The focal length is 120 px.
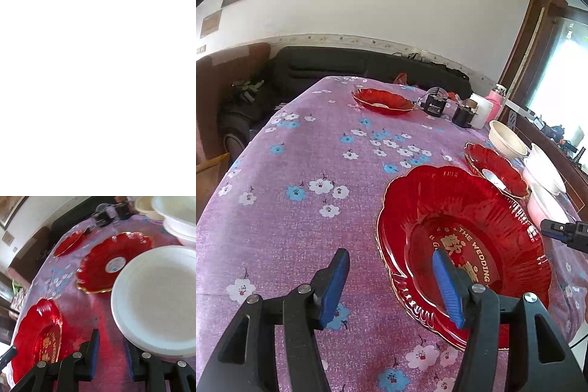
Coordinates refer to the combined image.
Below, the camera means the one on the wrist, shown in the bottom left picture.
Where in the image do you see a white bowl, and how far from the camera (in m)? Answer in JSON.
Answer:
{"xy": [172, 299], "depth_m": 0.114}

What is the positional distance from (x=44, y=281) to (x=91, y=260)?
0.800 feet

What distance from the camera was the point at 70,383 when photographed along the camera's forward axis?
0.165ft

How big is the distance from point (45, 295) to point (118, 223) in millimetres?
336

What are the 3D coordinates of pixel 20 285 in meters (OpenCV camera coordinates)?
(-1.784, -0.218, 2.298)

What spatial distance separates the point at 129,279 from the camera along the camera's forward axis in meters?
0.14

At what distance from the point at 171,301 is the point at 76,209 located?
1.71 meters

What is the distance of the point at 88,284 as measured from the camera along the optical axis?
221 mm

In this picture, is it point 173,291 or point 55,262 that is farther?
point 55,262

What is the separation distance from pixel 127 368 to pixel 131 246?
0.22 m

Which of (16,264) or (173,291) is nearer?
(173,291)

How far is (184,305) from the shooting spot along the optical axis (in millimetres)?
107

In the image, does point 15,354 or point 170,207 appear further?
point 15,354

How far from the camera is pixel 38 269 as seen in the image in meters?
1.40

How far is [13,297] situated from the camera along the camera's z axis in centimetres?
249.6

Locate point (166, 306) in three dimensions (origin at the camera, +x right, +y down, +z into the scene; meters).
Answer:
(0.074, 0.013, 0.111)

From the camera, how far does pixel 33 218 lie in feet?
4.96

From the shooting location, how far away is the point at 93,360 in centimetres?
7.5

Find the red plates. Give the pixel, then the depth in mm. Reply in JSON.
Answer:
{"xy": [38, 338], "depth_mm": 249}
